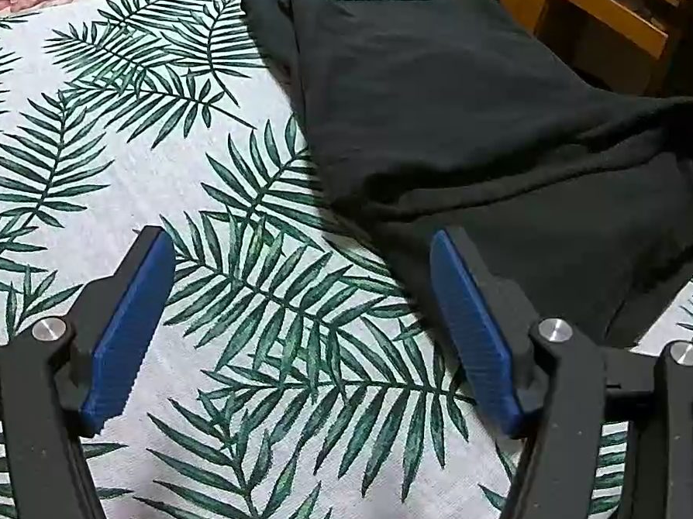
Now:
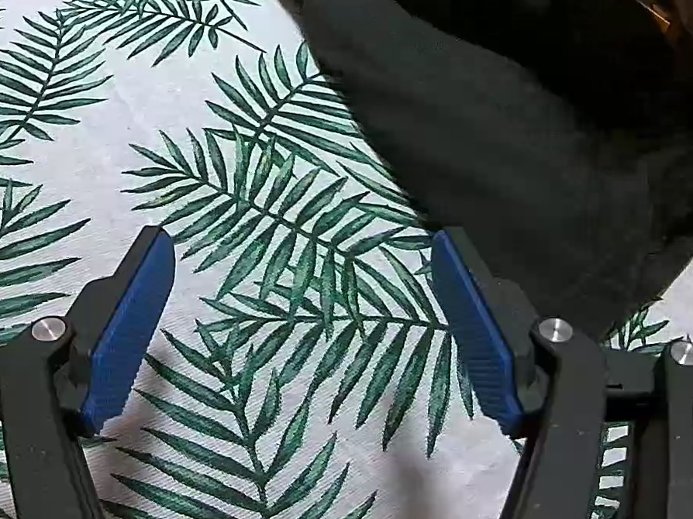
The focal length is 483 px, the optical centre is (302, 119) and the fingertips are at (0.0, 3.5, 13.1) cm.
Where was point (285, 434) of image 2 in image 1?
[276, 484]
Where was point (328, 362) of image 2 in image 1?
[313, 422]
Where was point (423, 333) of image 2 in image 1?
[400, 394]
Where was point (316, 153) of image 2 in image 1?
[303, 230]
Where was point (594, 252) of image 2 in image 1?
[577, 298]
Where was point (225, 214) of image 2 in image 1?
[221, 293]
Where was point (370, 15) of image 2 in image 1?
[355, 82]
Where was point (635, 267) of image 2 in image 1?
[611, 316]
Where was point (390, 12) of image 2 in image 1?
[374, 76]
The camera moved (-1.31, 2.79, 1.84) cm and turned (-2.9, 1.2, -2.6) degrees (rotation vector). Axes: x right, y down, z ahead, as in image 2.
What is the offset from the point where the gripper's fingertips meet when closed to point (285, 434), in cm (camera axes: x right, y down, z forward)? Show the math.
In image 1: (276, 484)
Lens distortion: too large to triangulate
Depth ≈ 12.9 cm
Right of the camera ≈ -0.5 cm
Down from the camera ≈ 10.0 cm
Offset = (right, down, depth) - fingertips = (-0.5, 10.0, 12.9) - (0.0, 3.5, 13.1) = (-0.5, 6.5, -0.2) cm
Between the fingers? no
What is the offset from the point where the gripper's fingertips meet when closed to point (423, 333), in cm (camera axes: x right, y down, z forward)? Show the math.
In image 1: (400, 394)
Lens distortion: noticeable, but triangulation still works here
Without the rotation = (400, 394) rotated by (2.9, -1.2, 2.6) degrees = (375, 365)
Parallax in x = 375 - 423 = -48 px
Pixels from centre = 375 - 302 = 73 px
Depth = (focal length · move right - pixels from centre · move ahead) / parallax = (483 · (-1.31) - 73 · 1.84) / (-48) = (-632.73 - 134.32) / (-48) = -767.05 / (-48) = 16.0 cm
Right of the camera ≈ 4.4 cm
Down from the camera ≈ 7.8 cm
Offset = (right, down, depth) - fingertips = (4.4, 7.8, 16.0) - (0.0, 3.5, 13.1) = (4.4, 4.3, 2.9) cm
Between the fingers? no
